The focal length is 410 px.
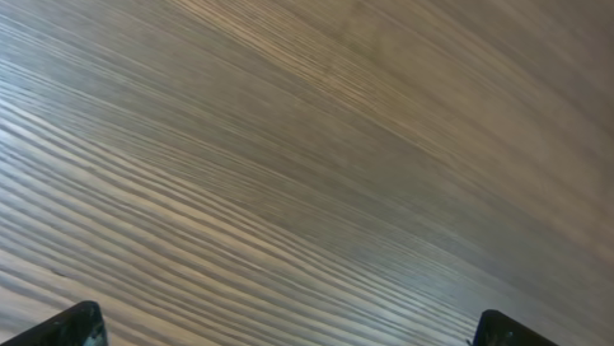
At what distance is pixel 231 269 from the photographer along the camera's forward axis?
0.297 metres

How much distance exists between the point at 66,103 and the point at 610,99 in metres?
0.603

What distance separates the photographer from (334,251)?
0.334 meters

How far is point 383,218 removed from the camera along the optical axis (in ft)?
1.175

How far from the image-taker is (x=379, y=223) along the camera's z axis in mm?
356

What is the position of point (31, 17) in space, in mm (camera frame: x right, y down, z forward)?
(-183, -103, 268)

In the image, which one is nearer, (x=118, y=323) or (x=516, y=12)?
(x=118, y=323)

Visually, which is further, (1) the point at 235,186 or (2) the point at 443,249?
(2) the point at 443,249

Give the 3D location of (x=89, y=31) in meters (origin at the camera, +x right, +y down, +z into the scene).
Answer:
(-0.151, -0.098, 0.282)

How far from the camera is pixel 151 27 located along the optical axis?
0.987ft

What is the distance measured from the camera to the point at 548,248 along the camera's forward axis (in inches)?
17.27

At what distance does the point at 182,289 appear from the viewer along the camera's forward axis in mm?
281

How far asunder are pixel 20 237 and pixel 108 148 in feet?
0.248

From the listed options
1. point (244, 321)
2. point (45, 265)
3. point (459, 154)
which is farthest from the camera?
point (459, 154)

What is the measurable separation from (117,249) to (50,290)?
0.045 metres

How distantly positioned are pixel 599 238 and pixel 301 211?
1.224 ft

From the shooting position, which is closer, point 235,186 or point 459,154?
point 235,186

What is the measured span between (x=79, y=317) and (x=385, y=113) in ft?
1.075

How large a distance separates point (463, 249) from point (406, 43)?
0.666ft

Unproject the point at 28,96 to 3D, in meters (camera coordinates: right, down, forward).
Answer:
(-0.180, -0.050, 0.260)

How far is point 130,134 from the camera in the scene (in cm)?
28.3

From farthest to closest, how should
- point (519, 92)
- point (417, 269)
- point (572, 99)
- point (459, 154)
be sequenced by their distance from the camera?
point (572, 99)
point (519, 92)
point (459, 154)
point (417, 269)

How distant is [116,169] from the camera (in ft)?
0.904
